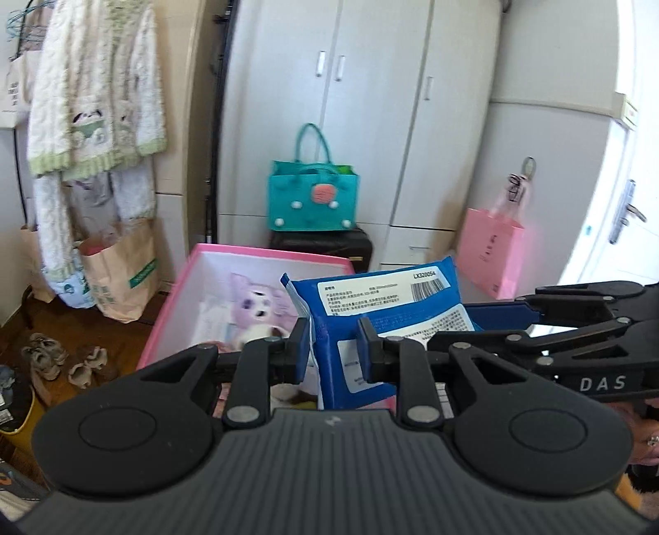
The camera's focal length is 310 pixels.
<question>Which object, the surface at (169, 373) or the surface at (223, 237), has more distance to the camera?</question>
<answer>surface at (223, 237)</answer>
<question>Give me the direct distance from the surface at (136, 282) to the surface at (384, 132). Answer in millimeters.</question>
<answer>1089</answer>
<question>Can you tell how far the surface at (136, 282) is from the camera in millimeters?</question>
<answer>976</answer>
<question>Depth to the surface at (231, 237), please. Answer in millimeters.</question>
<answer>1173</answer>
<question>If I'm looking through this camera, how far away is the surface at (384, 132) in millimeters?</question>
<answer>1091</answer>
